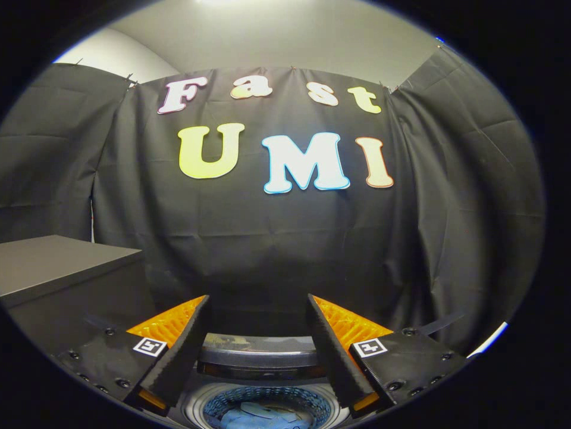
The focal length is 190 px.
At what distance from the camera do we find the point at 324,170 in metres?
0.795

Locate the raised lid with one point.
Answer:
(260,351)

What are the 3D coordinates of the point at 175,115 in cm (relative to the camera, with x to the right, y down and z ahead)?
(-56.4, -62.0, 78.5)

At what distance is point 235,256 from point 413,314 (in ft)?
2.994

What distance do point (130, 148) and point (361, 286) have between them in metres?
1.379

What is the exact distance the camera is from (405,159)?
2.873ft

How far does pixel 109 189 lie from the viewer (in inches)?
25.61

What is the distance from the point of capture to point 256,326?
0.744 meters

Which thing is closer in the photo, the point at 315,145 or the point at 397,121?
the point at 315,145

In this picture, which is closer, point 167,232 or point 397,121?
point 167,232

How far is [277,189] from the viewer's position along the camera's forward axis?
2.578ft

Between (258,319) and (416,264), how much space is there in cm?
78.9

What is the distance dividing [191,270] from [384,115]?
1443 millimetres

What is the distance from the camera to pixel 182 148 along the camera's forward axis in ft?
2.575

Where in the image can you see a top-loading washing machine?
[260,397]

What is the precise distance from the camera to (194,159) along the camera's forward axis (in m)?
0.790

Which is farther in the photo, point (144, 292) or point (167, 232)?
point (167, 232)

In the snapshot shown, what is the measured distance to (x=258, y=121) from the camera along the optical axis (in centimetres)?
83.6

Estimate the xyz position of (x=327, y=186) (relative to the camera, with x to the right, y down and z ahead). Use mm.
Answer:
(175, -131, 787)

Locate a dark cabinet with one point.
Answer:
(57,269)
